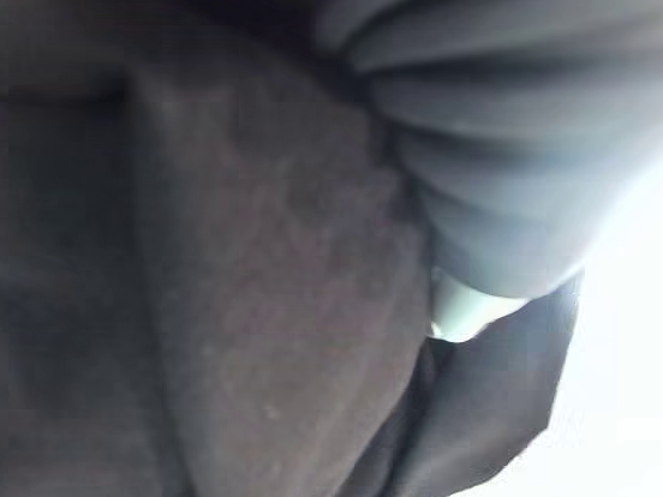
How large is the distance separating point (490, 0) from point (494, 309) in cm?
8.2

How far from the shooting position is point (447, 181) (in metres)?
0.07

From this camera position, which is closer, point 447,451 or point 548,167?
point 548,167

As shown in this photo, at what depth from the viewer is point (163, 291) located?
0.06 m

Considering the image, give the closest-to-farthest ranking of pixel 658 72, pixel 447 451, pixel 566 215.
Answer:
pixel 658 72 → pixel 566 215 → pixel 447 451

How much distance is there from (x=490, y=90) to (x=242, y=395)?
2.64 inches

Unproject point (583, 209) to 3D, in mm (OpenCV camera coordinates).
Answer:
(44, -7, 65)

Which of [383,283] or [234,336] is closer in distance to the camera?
[234,336]

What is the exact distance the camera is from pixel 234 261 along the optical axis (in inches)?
2.44

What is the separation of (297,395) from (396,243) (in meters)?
0.04

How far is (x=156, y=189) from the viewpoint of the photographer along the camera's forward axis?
0.06m

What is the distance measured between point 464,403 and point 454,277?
53 millimetres

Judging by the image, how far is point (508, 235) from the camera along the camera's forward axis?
0.242ft

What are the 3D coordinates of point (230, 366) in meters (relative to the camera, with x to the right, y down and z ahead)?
(-0.018, 0.021, 0.064)

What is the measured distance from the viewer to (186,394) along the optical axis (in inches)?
2.35

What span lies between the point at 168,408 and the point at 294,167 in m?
0.05

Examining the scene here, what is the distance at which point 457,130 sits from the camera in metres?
0.06

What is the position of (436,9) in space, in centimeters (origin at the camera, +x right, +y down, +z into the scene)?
(1.4, -3.2, 4.9)

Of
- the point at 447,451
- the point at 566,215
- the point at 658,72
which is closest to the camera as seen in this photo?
the point at 658,72

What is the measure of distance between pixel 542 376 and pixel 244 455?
8.6 cm

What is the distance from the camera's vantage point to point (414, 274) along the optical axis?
91 mm

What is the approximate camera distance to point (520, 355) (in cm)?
11.0
